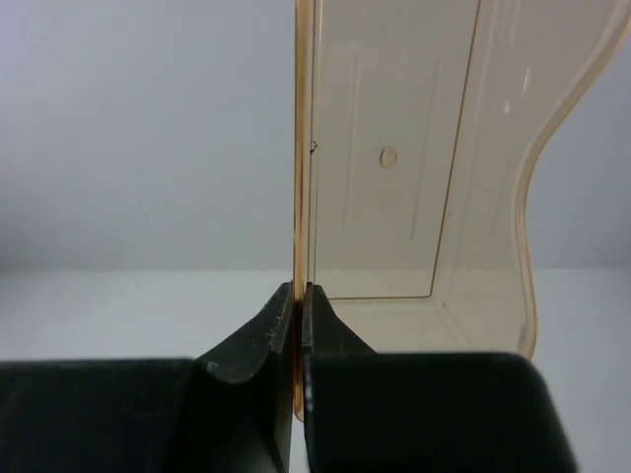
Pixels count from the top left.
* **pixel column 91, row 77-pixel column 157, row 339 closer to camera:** Pixel column 91, row 77.
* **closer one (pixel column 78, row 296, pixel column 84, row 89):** Pixel column 84, row 89.
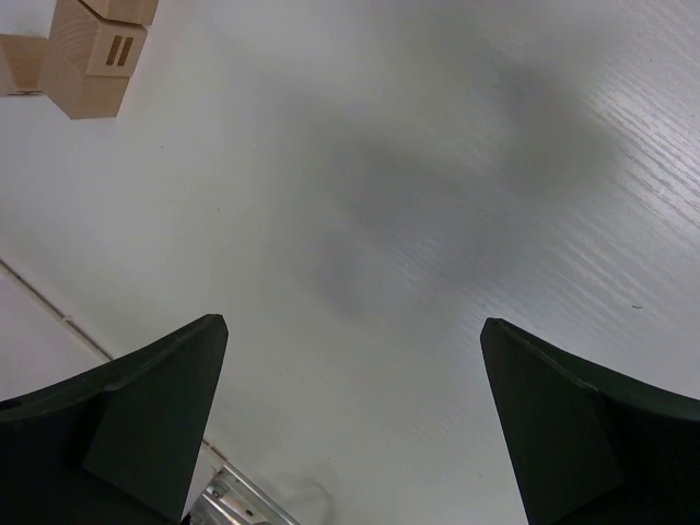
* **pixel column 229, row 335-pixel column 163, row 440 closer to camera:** Pixel column 163, row 440.
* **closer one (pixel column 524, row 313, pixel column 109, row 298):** Pixel column 524, row 313.
